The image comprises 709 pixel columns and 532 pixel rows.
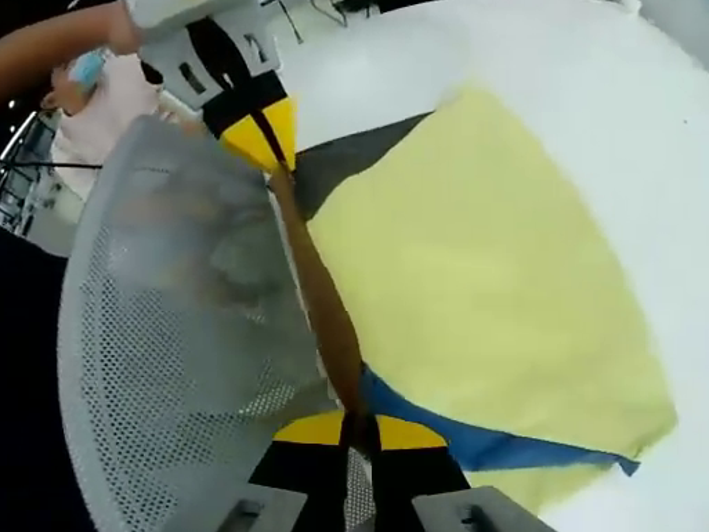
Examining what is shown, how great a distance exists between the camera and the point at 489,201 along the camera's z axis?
0.716 feet

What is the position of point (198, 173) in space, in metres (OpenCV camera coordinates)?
(-0.153, -0.093, 0.248)

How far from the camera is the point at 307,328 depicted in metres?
0.232

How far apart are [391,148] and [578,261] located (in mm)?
195

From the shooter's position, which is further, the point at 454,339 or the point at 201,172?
the point at 201,172

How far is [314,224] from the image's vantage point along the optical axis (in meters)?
0.259

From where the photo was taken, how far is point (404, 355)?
0.197 metres

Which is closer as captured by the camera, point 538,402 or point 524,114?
point 538,402

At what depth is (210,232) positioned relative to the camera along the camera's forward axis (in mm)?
233

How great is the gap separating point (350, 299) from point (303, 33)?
1.859ft

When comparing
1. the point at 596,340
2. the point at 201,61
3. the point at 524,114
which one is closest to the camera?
the point at 201,61

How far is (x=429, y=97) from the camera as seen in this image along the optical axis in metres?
0.281

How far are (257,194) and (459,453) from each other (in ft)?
0.974

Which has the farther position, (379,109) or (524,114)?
(379,109)

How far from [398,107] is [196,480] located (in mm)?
371

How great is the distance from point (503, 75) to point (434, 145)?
162 mm

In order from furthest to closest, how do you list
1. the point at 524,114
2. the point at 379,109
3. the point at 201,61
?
1. the point at 379,109
2. the point at 524,114
3. the point at 201,61

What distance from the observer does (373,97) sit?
0.997ft

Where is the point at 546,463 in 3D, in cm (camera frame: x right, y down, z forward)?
(13.1, 13.2, 13.2)

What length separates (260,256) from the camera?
0.253 metres

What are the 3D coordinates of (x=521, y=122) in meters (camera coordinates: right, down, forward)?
(0.169, -0.149, 0.237)

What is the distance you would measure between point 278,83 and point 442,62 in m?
0.264

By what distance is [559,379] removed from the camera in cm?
15.6
